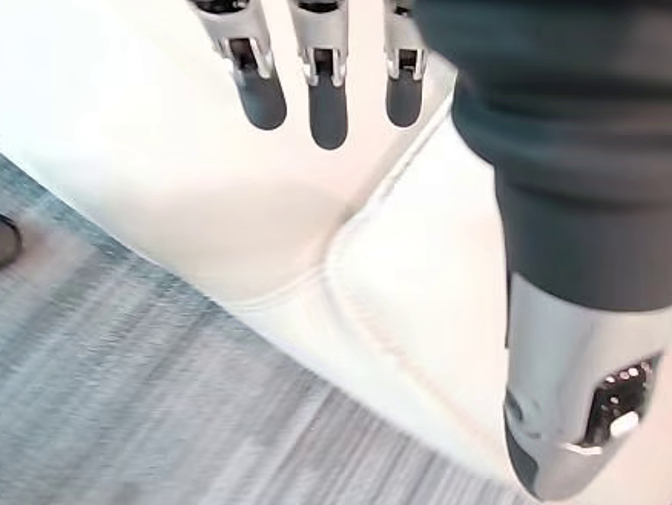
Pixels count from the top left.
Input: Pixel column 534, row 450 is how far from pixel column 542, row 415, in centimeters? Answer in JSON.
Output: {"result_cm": 1.3}
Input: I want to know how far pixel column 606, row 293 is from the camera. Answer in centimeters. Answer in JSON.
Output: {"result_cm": 6.1}
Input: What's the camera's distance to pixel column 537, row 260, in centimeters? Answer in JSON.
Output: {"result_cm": 6.4}
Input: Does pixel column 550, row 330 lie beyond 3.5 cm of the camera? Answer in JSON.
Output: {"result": true}
